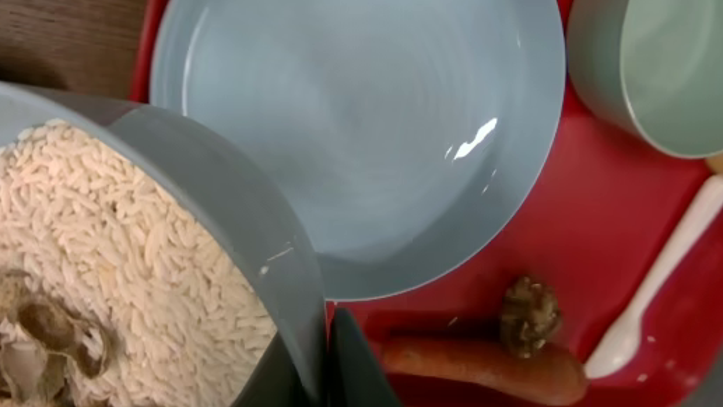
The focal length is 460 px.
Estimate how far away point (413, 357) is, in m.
0.25
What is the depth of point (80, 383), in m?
0.11
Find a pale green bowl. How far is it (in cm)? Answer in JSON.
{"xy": [669, 20], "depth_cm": 24.6}
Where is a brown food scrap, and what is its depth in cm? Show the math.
Pixel: (529, 313)
Endpoints: (530, 279), (530, 357)
Span in pixels = 357 − 279 = 78 px
Actual span ≈ 4.4 cm
Distance = focal length × actual span ÷ span in pixels = 460 × 4.4 ÷ 78 = 25.9 cm
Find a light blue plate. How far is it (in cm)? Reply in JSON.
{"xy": [358, 49], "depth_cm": 20.6}
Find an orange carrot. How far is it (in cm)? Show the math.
Pixel: (544, 379)
Endpoints: (389, 341), (586, 382)
Span in pixels = √((586 − 389)² + (382 − 341)²) = 201 px
Actual span ≈ 12.0 cm
Distance = focal length × actual span ÷ span in pixels = 460 × 12.0 ÷ 201 = 27.5 cm
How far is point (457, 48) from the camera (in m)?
0.22
